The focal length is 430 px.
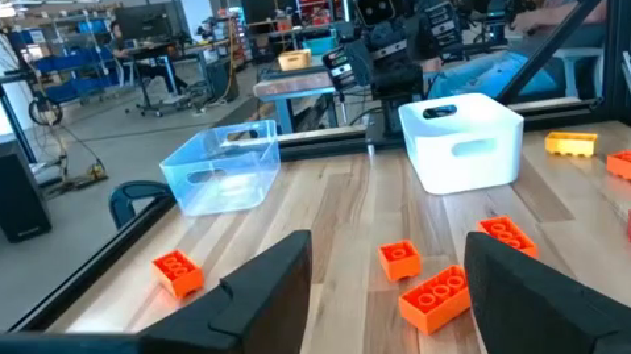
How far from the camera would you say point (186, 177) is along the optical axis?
63.1 cm

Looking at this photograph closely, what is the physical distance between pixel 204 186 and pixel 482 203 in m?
0.388

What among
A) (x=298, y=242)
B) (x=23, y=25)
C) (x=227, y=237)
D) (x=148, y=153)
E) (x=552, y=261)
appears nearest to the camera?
(x=298, y=242)

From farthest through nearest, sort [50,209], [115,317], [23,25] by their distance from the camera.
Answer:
[23,25]
[50,209]
[115,317]

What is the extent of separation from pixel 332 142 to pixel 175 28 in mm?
4330

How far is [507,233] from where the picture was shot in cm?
37.9

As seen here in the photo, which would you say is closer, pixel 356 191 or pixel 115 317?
pixel 115 317

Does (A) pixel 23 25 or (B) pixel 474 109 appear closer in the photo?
(B) pixel 474 109

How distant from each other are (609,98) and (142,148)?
3990 mm

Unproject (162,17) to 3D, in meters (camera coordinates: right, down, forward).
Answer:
(-1.567, -1.648, 4.569)

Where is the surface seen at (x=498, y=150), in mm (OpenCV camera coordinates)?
(233, -34, 522)

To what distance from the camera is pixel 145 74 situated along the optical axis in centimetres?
472.4

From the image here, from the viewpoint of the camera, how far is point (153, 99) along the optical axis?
16.480 ft

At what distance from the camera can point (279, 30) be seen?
4.445 m

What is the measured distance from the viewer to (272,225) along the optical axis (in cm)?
56.6

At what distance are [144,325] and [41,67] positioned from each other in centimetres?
474.7

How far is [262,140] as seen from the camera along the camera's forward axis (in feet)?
2.514

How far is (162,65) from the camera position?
4.690 meters

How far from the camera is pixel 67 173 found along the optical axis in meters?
3.809

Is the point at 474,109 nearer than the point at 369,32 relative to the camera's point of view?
No

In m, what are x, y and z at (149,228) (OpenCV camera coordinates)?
(-0.235, 0.073, 0.633)

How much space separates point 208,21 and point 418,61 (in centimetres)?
440.1
